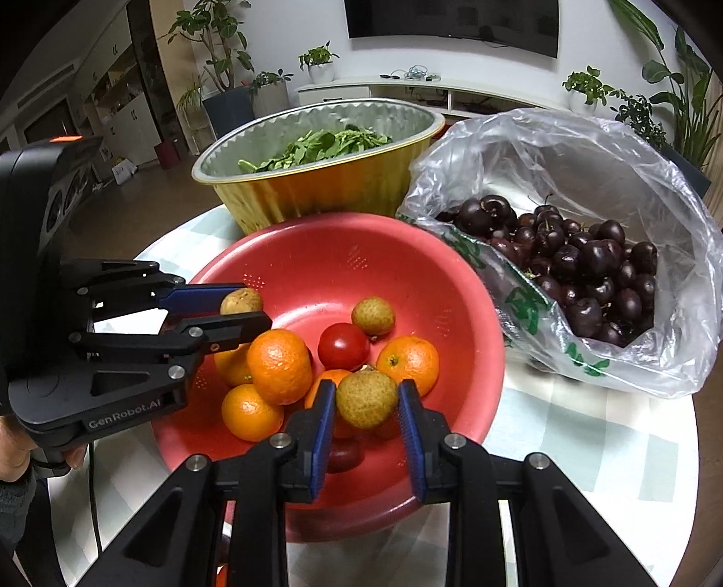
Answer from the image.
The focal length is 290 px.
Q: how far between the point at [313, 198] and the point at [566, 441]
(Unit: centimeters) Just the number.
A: 23.9
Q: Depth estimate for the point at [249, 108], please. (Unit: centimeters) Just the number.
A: 175.4
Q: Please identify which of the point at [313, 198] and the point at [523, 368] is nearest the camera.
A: point at [523, 368]
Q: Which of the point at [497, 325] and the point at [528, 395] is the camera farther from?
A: point at [528, 395]
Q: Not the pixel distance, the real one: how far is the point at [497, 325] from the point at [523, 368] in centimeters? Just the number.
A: 7.0
